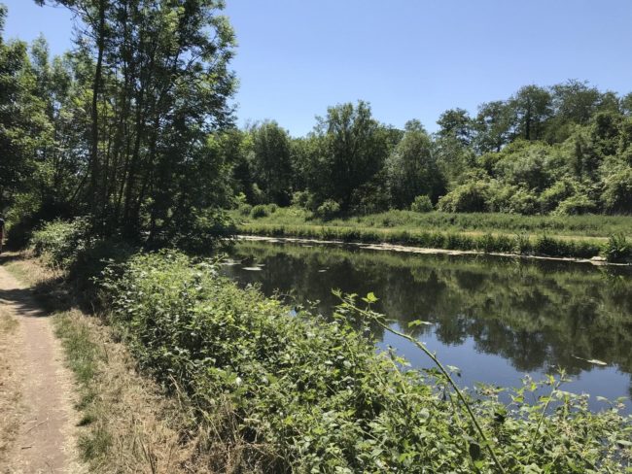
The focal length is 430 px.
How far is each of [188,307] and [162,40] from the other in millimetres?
12979

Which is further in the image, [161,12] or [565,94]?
[565,94]

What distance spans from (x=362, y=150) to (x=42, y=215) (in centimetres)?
3793

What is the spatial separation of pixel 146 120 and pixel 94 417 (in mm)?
14344

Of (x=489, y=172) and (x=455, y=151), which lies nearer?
(x=489, y=172)

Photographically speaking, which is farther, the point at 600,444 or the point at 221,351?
the point at 221,351

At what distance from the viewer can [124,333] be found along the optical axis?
6.93m

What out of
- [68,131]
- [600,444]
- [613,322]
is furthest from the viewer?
[68,131]

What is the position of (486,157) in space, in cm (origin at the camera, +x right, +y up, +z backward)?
(2254, 1047, -5638)

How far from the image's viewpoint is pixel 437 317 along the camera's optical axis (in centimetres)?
1410

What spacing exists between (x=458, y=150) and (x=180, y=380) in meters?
65.9

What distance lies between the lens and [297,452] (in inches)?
135

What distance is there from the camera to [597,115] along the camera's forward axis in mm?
45062

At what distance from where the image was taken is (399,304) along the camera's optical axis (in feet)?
51.8

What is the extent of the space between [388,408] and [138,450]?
2.42 meters

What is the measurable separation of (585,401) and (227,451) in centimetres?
318

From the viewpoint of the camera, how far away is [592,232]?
30.5m

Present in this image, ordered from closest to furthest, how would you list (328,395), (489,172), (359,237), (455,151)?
1. (328,395)
2. (359,237)
3. (489,172)
4. (455,151)

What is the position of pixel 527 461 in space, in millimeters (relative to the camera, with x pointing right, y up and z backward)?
(1359, -1446, -2742)

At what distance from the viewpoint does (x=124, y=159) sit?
734 inches

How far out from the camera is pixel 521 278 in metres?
21.6

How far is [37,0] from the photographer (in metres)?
13.4

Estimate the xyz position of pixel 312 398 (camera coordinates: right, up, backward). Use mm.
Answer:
(-30, -1431, -3771)
